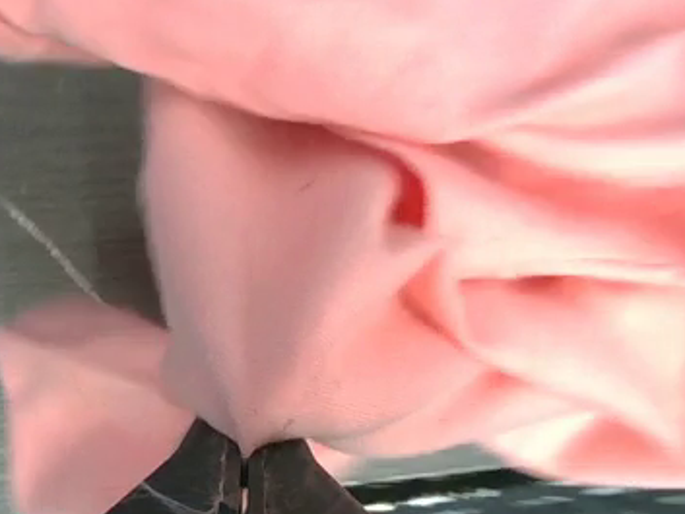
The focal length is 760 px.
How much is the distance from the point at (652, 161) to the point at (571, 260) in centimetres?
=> Straight-line distance, the point at (652, 161) to the point at (571, 260): 3.5 centimetres.
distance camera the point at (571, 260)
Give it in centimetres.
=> Looking through the camera, the point at (571, 260) is about 19.0 centimetres away.
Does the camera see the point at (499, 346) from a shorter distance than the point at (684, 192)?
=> Yes
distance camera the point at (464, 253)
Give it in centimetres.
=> Relative to the camera, the point at (464, 253) sits at a depth of 17.9 centimetres.
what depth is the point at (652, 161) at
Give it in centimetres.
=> The point at (652, 161) is at a depth of 20.2 centimetres.
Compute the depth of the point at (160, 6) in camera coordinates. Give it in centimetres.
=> The point at (160, 6) has a depth from the camera of 19.0 centimetres.
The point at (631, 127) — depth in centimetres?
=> The depth of the point at (631, 127) is 20.3 centimetres.
